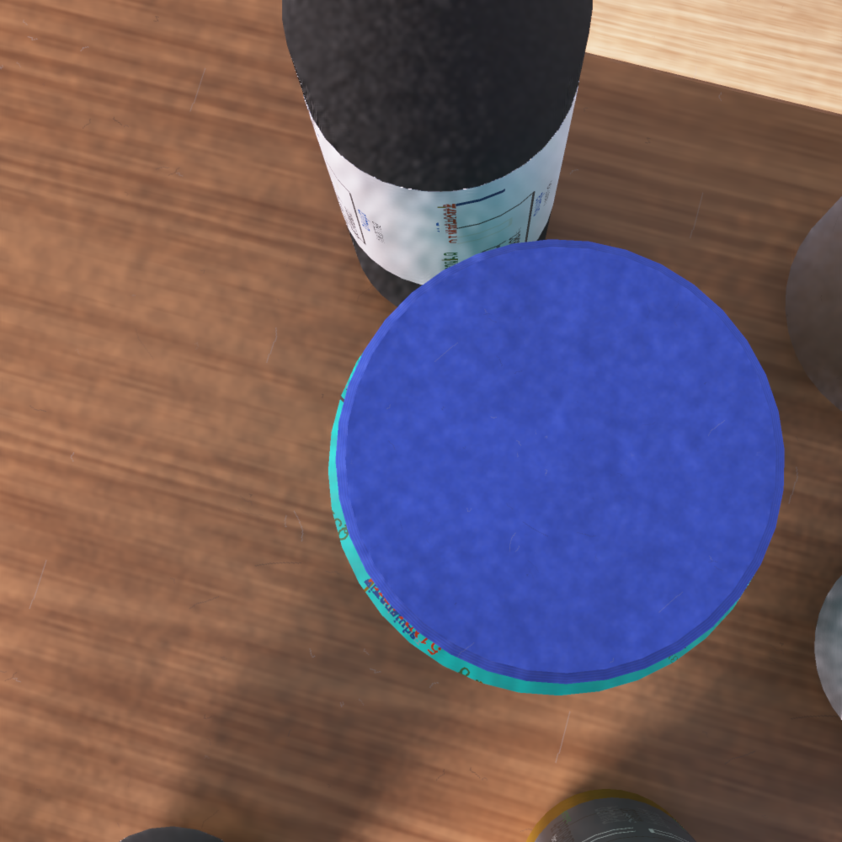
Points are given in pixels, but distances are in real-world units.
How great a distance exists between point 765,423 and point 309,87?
10.6cm

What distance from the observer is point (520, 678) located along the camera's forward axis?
0.20 meters

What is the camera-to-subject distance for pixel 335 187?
28.4 centimetres

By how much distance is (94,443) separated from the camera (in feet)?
1.16

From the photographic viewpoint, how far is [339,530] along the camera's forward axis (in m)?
0.22

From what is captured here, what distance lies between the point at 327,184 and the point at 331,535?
11.0cm

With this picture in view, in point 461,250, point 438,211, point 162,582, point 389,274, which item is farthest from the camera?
point 162,582

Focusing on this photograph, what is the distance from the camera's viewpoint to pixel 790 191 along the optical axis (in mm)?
355

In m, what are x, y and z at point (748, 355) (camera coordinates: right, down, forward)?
(0.059, -0.012, 0.207)

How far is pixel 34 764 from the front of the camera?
1.112 feet

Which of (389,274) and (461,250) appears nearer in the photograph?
(461,250)

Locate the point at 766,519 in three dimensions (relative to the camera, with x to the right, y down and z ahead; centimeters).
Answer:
(6.1, 1.7, 20.2)

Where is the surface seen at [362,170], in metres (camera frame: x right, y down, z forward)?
(-0.012, -0.052, 0.241)

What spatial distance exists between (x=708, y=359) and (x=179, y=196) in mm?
211

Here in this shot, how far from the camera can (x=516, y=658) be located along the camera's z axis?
0.20 m

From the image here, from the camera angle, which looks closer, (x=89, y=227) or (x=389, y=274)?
(x=389, y=274)

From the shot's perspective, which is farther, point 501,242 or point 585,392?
point 501,242

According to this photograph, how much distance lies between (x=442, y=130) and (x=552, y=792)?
20.3cm

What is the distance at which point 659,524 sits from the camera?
203 mm

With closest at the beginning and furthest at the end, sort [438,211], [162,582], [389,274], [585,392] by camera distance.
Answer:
[585,392], [438,211], [389,274], [162,582]

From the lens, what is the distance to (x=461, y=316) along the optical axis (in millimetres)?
210

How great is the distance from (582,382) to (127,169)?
0.699 ft

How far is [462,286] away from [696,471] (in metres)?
0.05
